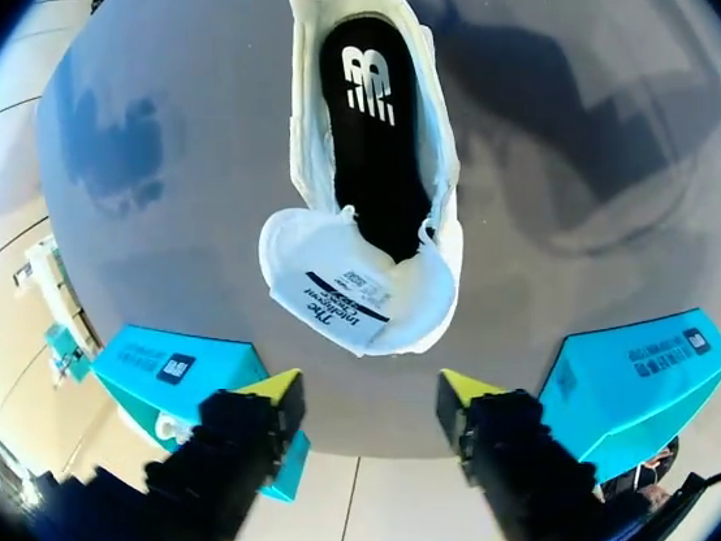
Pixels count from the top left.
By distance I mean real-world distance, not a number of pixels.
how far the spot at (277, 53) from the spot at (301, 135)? around 0.137 m
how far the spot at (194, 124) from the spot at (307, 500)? around 1.913 m
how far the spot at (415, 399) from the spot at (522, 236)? around 0.259 m
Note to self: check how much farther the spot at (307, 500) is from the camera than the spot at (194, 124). around 1.047 m
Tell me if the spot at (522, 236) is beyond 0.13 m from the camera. yes
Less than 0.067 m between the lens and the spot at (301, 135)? no
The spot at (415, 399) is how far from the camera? around 0.348 m
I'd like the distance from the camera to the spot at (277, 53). around 0.176 m
